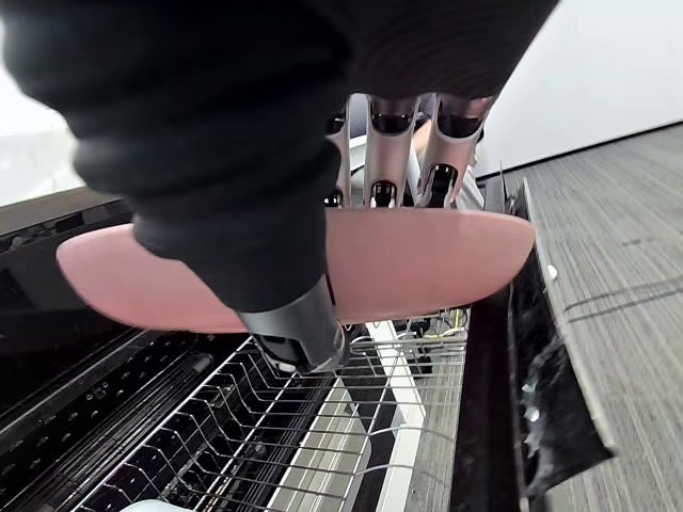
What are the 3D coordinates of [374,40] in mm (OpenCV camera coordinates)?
(6, -32, 45)

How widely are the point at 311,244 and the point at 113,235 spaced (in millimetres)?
78

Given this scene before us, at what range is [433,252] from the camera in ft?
0.36

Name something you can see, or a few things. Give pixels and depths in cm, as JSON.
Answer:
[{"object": "pink shallow bowl", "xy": [427, 261], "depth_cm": 10.9}]

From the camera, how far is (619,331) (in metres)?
0.90

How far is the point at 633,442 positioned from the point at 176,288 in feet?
2.92

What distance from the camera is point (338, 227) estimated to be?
0.10 meters

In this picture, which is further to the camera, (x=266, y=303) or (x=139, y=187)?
(x=266, y=303)

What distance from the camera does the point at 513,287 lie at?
0.12 m

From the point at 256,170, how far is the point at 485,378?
7.4 cm

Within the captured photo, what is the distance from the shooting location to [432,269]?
0.11 m

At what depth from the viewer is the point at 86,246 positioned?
104 mm

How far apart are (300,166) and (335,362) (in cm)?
7.2

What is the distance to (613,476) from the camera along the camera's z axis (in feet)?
1.91

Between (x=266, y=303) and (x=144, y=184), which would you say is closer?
(x=144, y=184)

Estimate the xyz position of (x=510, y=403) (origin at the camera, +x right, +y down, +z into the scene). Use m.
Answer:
(0.039, 0.030, 0.071)

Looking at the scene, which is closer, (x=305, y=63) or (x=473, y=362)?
(x=305, y=63)

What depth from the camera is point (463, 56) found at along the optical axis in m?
0.05
